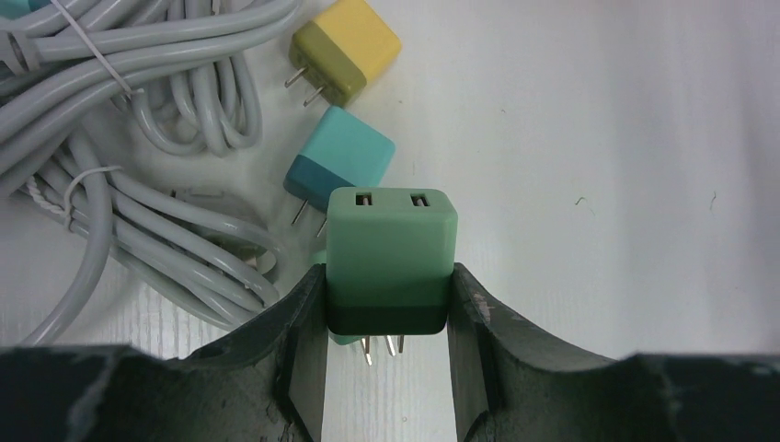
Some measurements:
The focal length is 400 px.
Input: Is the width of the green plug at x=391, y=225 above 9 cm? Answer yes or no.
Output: no
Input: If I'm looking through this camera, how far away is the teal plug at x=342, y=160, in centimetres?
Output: 19.2 cm
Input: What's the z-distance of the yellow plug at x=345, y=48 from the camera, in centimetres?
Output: 19.7 cm
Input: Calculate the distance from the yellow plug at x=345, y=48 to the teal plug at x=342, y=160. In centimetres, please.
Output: 5.7 cm
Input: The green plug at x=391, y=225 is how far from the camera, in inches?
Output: 4.6 in
